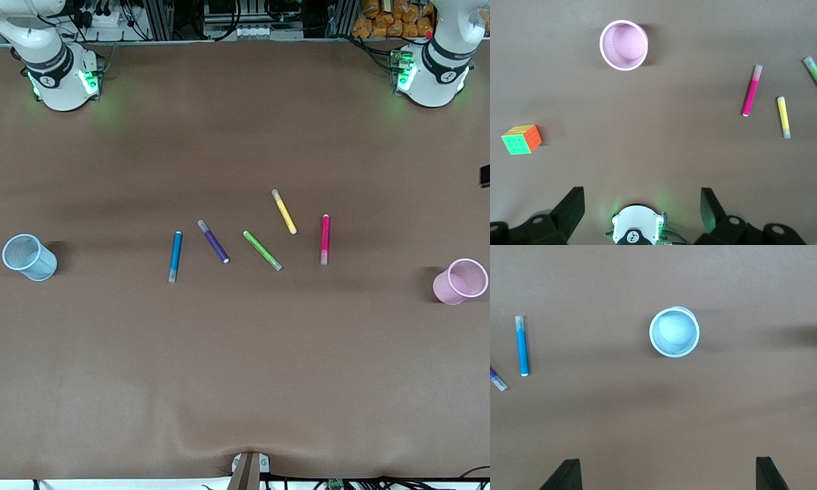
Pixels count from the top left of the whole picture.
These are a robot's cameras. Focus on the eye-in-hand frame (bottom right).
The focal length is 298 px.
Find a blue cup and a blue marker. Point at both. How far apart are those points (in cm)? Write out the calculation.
Blue cup: at (674, 332), depth: about 62.1 cm
Blue marker: at (520, 345), depth: about 63.7 cm
Offset across the image: about 33.4 cm
Depth offset = 63.7 - 62.1 = 1.6 cm
Straight-line distance = sqrt(offset across the image^2 + depth offset^2) = sqrt(33.4^2 + 1.6^2) = 33.4 cm
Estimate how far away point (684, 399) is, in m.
0.66
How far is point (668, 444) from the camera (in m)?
0.68
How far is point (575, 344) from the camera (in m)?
0.64
